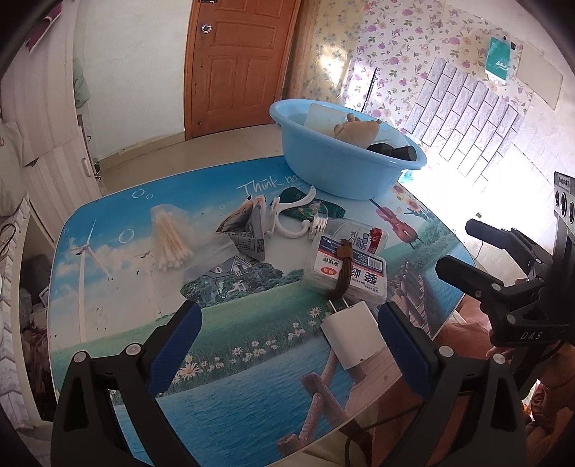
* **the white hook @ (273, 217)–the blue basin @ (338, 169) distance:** 10 centimetres
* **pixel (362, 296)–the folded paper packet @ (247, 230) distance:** 12 centimetres
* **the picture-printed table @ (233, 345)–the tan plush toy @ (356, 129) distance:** 28 centimetres
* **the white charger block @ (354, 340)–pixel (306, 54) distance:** 196 centimetres
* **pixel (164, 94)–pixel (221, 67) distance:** 45 centimetres
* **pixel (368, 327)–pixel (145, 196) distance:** 30 centimetres
